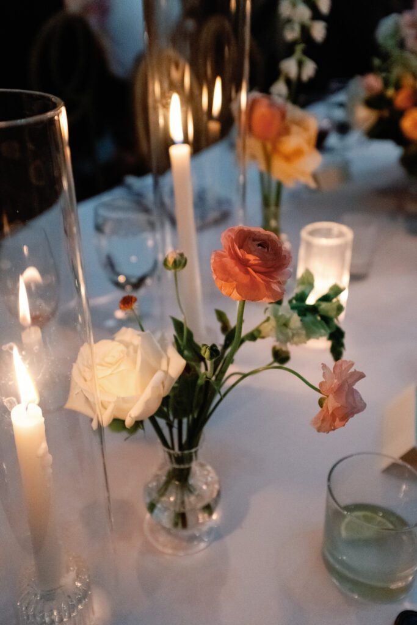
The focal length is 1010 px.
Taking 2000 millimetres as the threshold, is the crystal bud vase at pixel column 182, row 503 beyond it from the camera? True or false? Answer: false
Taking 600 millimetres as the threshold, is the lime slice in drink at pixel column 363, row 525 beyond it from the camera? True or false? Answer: true
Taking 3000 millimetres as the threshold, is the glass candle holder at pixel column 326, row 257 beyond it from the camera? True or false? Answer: false
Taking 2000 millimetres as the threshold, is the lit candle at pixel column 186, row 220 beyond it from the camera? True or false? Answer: false
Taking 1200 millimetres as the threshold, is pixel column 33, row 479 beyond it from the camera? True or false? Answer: false
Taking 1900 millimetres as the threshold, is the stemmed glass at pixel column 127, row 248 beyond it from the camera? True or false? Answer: false
